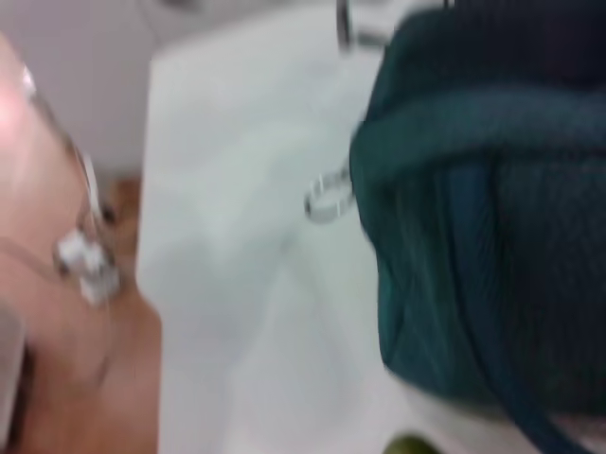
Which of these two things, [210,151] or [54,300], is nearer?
[210,151]

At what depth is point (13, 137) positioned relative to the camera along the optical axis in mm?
2068

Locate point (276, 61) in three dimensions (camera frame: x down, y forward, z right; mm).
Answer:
(-192, 657, -38)

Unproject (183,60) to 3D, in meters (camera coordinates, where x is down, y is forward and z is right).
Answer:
(-0.209, 0.711, -0.156)

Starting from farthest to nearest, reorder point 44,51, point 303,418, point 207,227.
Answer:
point 44,51 → point 207,227 → point 303,418

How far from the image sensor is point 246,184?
19.88 inches

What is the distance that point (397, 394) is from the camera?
13.16 inches

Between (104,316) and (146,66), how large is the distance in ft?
2.053

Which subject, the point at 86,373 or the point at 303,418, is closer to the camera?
the point at 303,418

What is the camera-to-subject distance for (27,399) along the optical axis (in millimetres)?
1331

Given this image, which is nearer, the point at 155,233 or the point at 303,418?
the point at 303,418

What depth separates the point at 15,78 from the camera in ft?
7.930

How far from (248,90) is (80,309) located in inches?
42.18

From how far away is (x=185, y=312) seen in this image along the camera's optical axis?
416 mm

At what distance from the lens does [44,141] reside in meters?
1.997

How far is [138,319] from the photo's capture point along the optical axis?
4.694ft

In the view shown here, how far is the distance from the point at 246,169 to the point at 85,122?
1084mm

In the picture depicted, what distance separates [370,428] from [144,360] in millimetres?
1120

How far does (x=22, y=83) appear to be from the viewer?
7.725ft

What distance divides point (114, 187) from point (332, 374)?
1.446 m

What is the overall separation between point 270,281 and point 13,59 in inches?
103.74

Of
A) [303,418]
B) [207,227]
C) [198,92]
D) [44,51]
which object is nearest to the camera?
[303,418]

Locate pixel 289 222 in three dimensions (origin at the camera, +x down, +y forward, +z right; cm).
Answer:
(-0.5, 45.9, -1.6)
